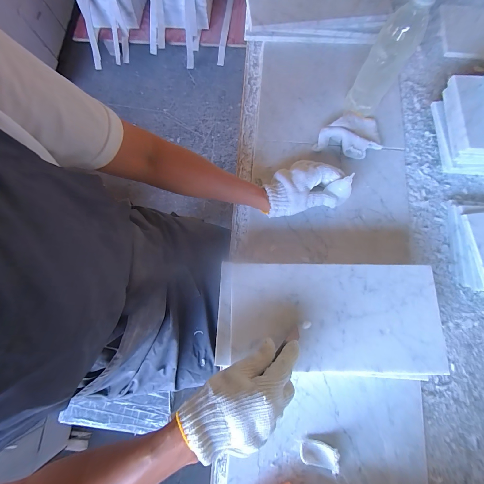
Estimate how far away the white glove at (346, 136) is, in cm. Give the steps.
Endpoints: (319, 132), (382, 146)
Physical size ≈ 13.2 cm
Size in the image = √((382 - 319)² + (146 - 132)²) = 65 px
Focal length ≈ 230 px
Depth = focal length × physical size / size in the image = 230 × 13.2 / 65 = 46.7 cm
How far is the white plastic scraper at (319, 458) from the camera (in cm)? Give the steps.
Endpoints: (299, 448), (339, 462)
Physical size ≈ 6.4 cm
Size in the image = √((339 - 299)² + (462 - 448)²) = 42 px
Depth = focal length × physical size / size in the image = 230 × 6.4 / 42 = 35.0 cm
